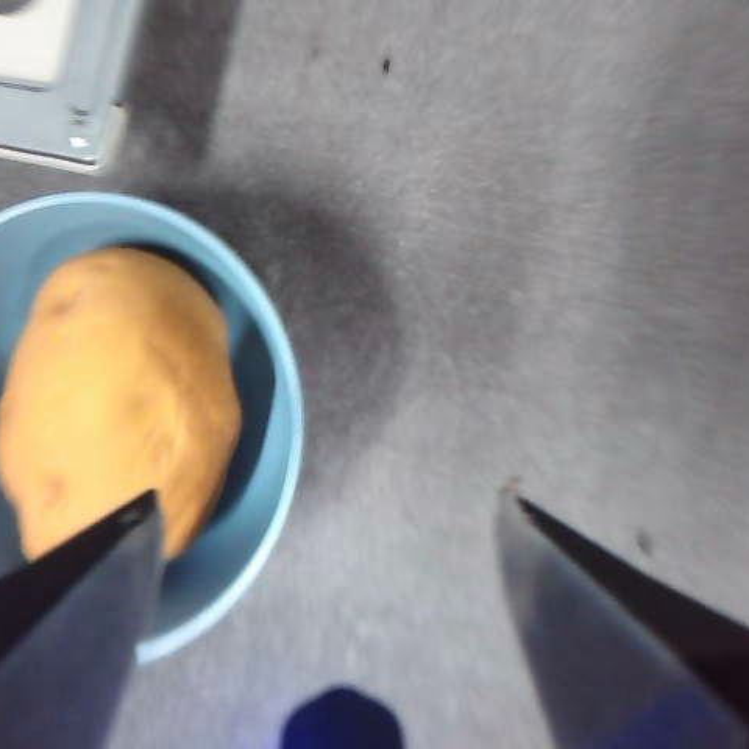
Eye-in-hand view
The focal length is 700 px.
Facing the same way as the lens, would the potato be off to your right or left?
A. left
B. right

A. left

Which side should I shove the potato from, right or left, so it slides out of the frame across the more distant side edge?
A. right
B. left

B. left

